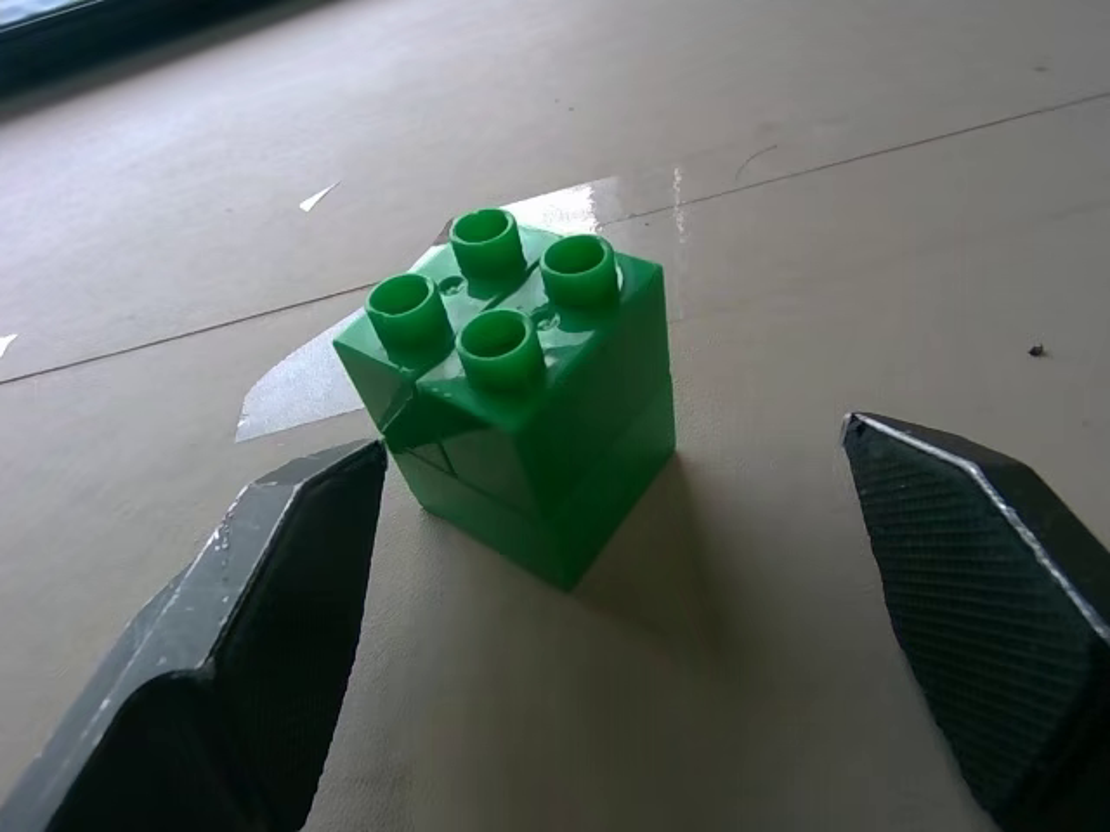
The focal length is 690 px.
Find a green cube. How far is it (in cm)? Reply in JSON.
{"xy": [507, 363], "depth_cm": 7.6}
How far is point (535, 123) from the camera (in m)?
0.212
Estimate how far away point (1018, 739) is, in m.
0.062
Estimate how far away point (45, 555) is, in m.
0.123
